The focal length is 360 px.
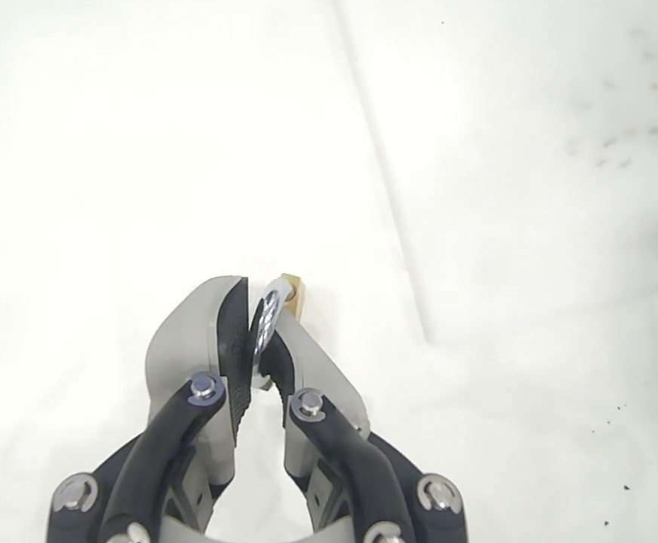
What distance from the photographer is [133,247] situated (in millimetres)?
152

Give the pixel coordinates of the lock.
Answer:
(292, 295)

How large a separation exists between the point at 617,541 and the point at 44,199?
34.0 centimetres

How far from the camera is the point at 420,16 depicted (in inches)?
7.35

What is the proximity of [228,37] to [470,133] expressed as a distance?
12.0 cm

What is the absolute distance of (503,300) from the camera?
184mm

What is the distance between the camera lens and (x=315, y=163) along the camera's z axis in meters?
0.171

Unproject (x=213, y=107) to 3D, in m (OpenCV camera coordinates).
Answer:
(-0.052, -0.075, 0.165)

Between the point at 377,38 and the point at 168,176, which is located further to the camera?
the point at 377,38

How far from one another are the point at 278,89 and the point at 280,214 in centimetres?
5.7

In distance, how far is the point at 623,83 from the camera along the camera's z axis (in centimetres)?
20.5

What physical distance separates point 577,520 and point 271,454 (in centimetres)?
16.5

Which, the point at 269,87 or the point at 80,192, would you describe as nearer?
the point at 80,192

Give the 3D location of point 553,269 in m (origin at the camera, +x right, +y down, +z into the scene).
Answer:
(0.106, 0.000, 0.190)

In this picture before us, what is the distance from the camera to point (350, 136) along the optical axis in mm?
175

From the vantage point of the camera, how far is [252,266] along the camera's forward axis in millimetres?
162

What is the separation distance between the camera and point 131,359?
147 millimetres

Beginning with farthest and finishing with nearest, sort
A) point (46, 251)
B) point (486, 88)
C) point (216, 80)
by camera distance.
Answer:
point (486, 88)
point (216, 80)
point (46, 251)
